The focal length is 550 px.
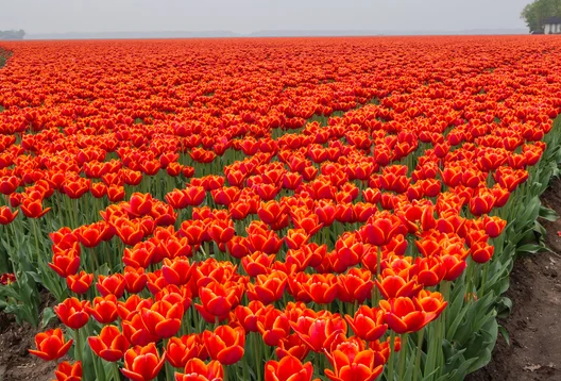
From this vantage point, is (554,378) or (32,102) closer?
(554,378)

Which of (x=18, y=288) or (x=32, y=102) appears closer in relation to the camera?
(x=18, y=288)

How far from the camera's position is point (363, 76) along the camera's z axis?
49.2 feet

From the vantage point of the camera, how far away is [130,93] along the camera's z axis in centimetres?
1161

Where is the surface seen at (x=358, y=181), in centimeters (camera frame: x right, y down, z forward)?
(87, -10, 610)

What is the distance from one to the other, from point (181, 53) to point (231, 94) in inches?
789

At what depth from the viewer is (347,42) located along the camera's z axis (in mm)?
49412

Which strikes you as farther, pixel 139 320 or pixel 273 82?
pixel 273 82

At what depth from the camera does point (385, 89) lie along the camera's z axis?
1176 cm

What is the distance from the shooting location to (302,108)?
915cm

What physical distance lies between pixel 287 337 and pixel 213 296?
1.25 ft

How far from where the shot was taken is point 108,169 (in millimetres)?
5218

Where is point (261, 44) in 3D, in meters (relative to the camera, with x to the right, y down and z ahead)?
(-1.58, -12.43, 46.46)

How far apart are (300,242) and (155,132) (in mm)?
4532

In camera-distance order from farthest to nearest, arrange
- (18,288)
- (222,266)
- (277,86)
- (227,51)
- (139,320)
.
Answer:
(227,51) → (277,86) → (18,288) → (222,266) → (139,320)

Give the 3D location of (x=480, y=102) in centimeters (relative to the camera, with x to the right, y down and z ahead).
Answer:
(349, -153, 952)

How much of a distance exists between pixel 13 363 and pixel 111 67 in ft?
55.7

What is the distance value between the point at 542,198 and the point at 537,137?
1500mm

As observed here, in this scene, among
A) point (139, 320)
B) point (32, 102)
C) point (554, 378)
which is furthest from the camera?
point (32, 102)

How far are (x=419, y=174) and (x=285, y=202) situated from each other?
62.6 inches

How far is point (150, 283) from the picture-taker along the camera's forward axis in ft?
8.79

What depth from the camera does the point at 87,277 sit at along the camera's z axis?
3047 mm

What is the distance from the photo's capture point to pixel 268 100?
34.4 feet
